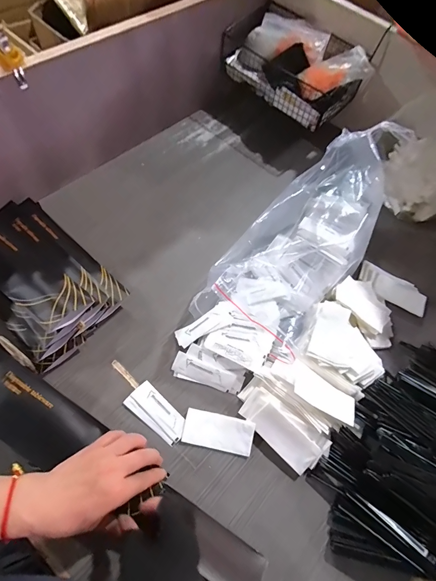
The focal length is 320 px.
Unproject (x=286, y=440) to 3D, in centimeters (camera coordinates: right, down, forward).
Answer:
(9.5, 20.9, 42.5)

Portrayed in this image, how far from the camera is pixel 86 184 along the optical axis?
61.5 centimetres

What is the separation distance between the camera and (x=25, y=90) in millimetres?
479

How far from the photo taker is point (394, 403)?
451 mm

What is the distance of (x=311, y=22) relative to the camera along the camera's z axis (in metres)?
0.708

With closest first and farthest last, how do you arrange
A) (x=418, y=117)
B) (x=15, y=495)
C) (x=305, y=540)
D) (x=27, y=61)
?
(x=15, y=495), (x=305, y=540), (x=27, y=61), (x=418, y=117)

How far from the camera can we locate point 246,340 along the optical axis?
475 mm

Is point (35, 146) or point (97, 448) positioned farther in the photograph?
point (35, 146)

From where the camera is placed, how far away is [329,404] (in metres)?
0.433

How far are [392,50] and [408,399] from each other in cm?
65.4

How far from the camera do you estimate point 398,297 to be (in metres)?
0.572

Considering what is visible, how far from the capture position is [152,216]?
594 millimetres

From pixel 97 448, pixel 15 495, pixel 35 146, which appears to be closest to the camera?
pixel 15 495

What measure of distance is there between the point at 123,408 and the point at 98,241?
28.6 centimetres

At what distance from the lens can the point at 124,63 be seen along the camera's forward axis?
56.2 cm

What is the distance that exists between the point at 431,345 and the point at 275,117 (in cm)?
58.1

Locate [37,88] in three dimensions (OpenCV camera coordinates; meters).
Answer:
(-0.268, -0.298, 0.490)

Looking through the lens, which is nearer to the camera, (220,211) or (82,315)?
(82,315)

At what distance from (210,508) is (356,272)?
0.450 m

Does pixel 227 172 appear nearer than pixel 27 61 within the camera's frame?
No

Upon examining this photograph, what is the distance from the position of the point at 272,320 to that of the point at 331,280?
0.120 meters

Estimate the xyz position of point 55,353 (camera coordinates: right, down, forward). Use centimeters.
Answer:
(-23.1, 9.3, 44.3)

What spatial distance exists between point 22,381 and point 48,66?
0.443 meters
